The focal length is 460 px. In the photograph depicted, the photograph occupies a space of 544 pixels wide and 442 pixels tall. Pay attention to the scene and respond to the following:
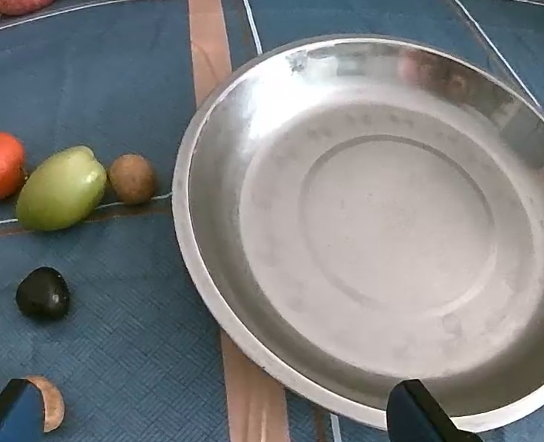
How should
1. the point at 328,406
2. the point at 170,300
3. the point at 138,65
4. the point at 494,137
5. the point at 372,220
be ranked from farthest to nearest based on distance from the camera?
the point at 138,65 > the point at 494,137 > the point at 372,220 > the point at 170,300 > the point at 328,406

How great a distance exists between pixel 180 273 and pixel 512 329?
17.0cm

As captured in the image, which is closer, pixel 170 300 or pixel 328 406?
pixel 328 406

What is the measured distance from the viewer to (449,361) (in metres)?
0.196

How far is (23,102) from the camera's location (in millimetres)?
279

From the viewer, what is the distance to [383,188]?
25.0cm

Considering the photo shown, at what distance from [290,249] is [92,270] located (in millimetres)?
101

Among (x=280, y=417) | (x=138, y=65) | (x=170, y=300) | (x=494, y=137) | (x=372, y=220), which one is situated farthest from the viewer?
(x=138, y=65)

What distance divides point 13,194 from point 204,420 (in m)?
0.173

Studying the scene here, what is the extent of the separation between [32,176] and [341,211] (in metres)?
0.163

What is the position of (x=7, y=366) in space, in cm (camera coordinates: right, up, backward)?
(-12.8, -7.0, -18.5)

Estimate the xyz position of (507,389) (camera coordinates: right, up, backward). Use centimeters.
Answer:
(10.5, -7.0, -17.0)

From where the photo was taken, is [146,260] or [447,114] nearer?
[146,260]

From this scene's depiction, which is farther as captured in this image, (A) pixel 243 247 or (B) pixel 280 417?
(A) pixel 243 247

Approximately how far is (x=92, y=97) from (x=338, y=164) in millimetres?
166

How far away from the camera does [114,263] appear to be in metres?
0.218

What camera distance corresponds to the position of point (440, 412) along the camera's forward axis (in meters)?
0.087

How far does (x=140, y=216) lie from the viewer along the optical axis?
233 millimetres

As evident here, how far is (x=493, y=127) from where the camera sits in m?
0.265

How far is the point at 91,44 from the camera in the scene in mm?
311

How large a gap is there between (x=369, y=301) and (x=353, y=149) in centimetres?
9.5

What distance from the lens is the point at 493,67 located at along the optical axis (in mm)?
316

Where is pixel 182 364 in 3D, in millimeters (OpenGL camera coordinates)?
(-39, -64, -193)
